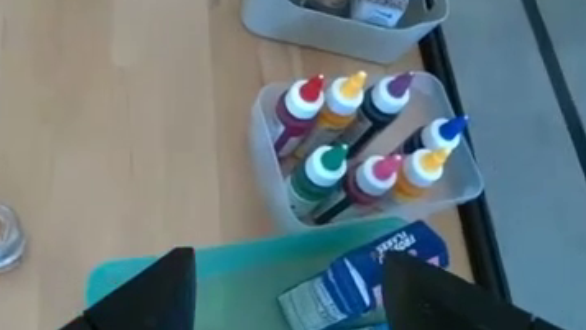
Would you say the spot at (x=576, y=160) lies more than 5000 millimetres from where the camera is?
no

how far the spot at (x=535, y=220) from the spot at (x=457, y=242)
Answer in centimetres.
130.1 centimetres

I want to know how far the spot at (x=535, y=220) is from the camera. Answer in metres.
1.683 metres

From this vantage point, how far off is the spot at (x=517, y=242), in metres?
1.625 metres

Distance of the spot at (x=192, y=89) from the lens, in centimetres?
49.2 centimetres

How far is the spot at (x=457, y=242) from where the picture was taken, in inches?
20.5 inches

